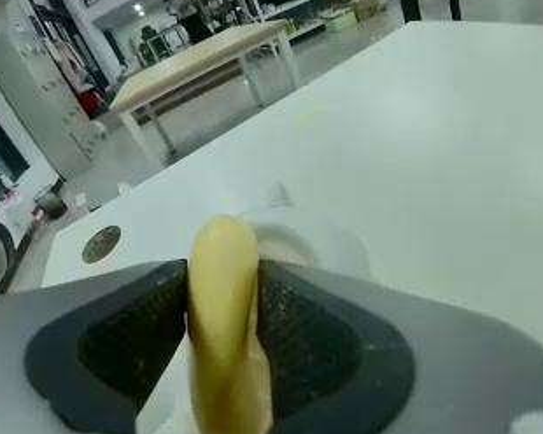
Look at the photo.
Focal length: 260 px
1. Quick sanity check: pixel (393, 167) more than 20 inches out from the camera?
no
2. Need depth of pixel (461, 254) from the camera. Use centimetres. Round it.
~15 centimetres
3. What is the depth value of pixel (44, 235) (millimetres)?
~1761 millimetres
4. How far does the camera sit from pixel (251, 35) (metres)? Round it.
~1.02 metres
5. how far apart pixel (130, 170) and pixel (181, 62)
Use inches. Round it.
~49 inches
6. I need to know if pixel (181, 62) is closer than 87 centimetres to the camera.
no
